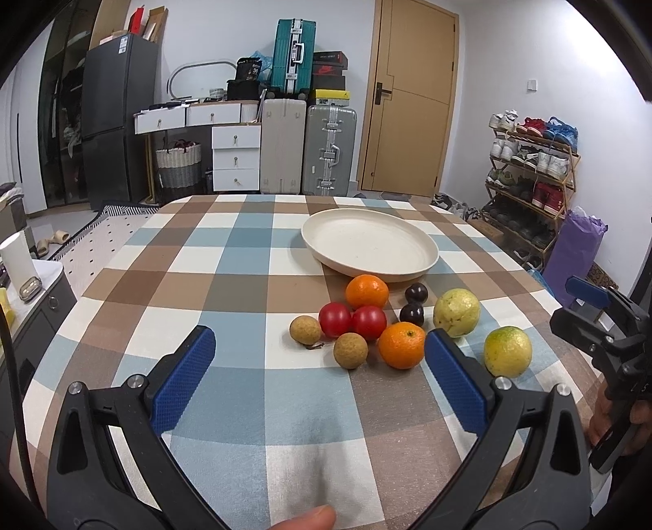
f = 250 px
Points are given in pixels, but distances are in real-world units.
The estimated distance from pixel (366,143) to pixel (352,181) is 0.38 m.
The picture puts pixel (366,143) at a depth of 2.10 m.
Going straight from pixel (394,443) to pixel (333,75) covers 1.95 m.
